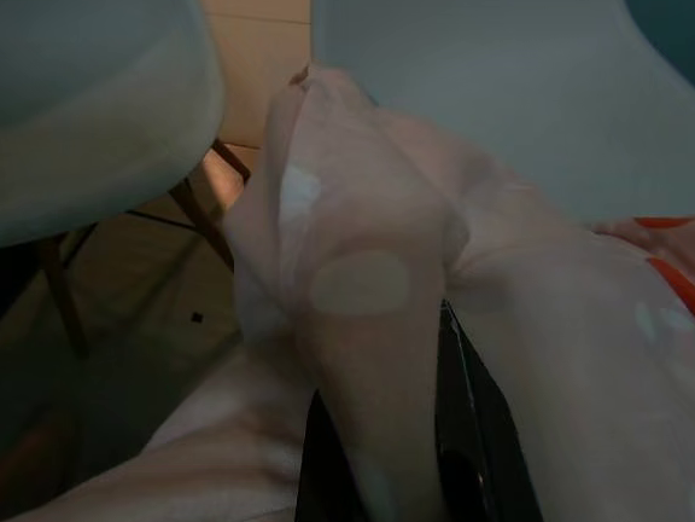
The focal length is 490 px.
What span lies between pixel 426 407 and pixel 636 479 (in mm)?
43

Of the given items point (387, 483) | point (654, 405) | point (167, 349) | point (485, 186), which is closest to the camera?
point (387, 483)

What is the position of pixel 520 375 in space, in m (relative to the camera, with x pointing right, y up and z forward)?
(0.032, -0.021, 0.091)

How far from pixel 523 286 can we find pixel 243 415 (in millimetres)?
68

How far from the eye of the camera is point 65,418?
2.691 ft

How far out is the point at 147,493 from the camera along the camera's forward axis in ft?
0.31

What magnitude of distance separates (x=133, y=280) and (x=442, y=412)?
3.141 feet

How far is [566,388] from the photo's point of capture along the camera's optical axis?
0.288 ft

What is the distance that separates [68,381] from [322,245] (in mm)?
925

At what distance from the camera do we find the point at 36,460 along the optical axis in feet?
2.52

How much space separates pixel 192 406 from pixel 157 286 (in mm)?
860

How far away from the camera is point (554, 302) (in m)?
0.10

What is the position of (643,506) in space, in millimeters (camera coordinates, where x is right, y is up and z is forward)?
(47, -39, 77)

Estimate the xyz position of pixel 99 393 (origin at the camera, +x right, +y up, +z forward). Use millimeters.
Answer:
(-414, -221, 842)

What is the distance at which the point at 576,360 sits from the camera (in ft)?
0.30

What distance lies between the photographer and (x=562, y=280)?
0.11 m

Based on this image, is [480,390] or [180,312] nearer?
[480,390]

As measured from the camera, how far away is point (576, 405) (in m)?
0.09

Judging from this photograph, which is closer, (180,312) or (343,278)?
(343,278)

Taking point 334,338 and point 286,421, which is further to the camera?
point 286,421

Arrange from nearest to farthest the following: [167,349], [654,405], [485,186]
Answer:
[654,405], [485,186], [167,349]

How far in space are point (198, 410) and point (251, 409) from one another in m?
0.02

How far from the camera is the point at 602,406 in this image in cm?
8.6
